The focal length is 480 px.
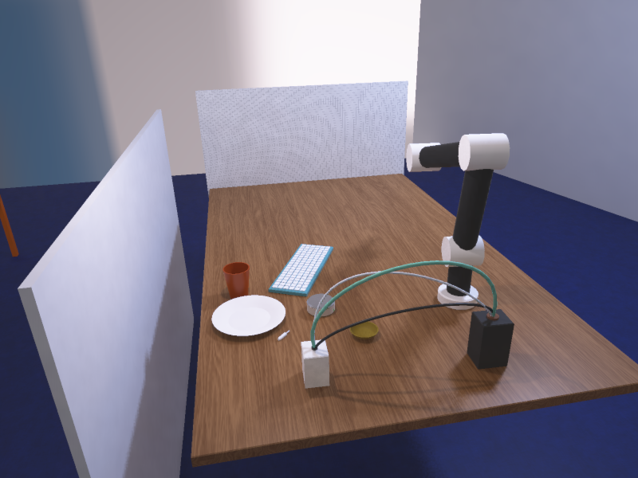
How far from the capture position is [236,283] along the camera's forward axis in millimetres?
1485

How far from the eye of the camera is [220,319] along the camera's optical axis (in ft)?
4.59

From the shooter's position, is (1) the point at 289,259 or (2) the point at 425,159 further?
(1) the point at 289,259

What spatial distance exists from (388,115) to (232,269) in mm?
1463

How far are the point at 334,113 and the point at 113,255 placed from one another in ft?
5.24

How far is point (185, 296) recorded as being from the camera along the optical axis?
2.60 meters

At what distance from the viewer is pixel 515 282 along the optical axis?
157.9 centimetres

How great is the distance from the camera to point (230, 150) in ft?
8.25

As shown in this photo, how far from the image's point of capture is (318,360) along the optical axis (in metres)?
1.11

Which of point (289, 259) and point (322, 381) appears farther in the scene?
point (289, 259)

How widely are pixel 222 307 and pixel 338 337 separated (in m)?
0.37

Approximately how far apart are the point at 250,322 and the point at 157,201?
87.4cm

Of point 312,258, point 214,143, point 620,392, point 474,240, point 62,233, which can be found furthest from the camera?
point 214,143

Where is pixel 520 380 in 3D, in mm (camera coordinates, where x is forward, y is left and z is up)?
(1150, -485, -341)

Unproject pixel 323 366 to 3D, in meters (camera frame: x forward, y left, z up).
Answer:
(1.122, -0.010, -0.300)

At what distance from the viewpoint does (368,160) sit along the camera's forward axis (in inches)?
105.48

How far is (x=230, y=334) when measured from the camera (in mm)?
1319

